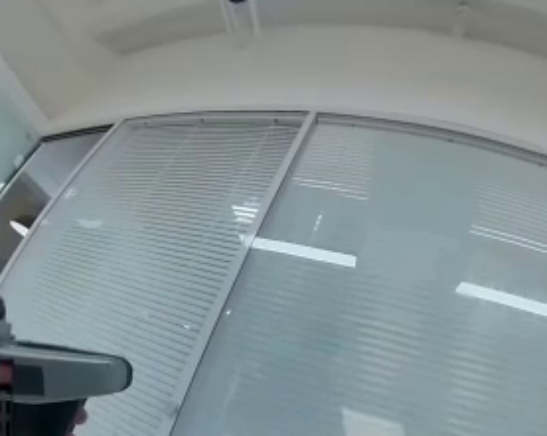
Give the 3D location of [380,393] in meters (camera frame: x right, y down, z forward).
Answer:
(0.243, 0.381, 0.560)

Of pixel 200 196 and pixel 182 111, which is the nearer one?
pixel 200 196

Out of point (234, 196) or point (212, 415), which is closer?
point (212, 415)

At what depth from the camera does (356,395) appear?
56.6cm

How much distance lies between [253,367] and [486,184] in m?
0.991

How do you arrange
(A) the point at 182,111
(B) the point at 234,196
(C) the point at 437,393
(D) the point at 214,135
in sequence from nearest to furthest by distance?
(C) the point at 437,393
(B) the point at 234,196
(D) the point at 214,135
(A) the point at 182,111

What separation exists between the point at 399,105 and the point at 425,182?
1.701 ft

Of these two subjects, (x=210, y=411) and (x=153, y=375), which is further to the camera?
(x=153, y=375)

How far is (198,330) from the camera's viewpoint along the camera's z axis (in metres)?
0.736

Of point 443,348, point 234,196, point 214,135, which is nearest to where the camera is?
point 443,348

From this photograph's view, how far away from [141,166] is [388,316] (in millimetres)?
1214

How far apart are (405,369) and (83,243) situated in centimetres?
120.7

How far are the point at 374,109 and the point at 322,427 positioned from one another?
1262 mm

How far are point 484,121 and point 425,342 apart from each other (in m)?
1.098

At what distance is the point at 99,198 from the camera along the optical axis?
1278mm

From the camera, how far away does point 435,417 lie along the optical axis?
500 mm

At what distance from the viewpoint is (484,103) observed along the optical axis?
129.9cm

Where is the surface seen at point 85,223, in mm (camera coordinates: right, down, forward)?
(-782, -14, 1177)

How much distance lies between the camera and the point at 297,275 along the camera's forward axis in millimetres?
814

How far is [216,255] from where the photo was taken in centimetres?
90.5

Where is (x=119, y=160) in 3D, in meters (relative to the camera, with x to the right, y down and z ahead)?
(-0.748, -0.311, 1.450)

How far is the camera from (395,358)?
61.2 centimetres

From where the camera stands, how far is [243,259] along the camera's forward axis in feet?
2.857
